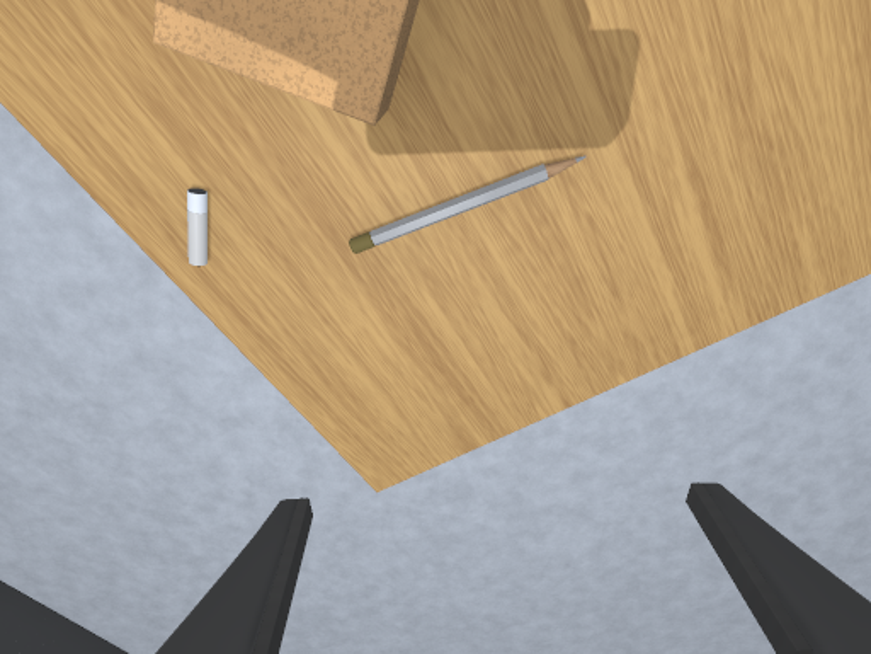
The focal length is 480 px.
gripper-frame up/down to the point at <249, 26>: Up by 0.080 m
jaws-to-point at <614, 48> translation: Right by 0.082 m, up by 0.075 m, forward by 0.213 m
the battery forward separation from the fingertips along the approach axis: 0.209 m
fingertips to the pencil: 0.207 m
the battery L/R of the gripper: Left
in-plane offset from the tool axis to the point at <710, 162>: Right by 0.145 m, up by 0.020 m
